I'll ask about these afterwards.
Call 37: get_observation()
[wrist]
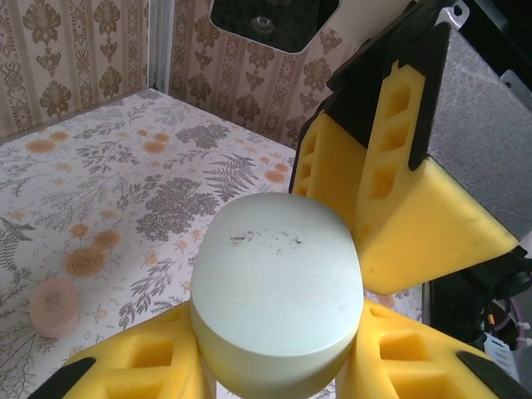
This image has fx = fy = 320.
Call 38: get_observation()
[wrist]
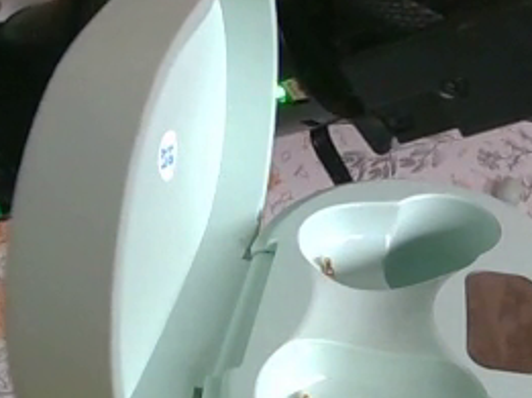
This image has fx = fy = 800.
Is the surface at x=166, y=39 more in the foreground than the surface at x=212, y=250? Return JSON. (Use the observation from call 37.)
{"value": false}
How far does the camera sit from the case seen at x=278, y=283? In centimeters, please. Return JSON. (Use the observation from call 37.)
{"value_cm": 6.8}
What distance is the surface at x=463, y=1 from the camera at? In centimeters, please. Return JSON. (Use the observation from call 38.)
{"value_cm": 15.7}
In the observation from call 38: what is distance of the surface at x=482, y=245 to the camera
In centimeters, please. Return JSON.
{"value_cm": 9.8}
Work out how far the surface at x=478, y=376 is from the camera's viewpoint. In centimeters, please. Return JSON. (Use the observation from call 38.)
{"value_cm": 7.6}
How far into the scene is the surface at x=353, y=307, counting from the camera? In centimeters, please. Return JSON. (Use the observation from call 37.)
{"value_cm": 6.6}
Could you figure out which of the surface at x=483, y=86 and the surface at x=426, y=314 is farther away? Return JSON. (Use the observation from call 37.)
{"value": "surface at x=426, y=314"}
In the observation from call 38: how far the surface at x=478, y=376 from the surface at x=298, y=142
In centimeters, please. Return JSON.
{"value_cm": 38.7}
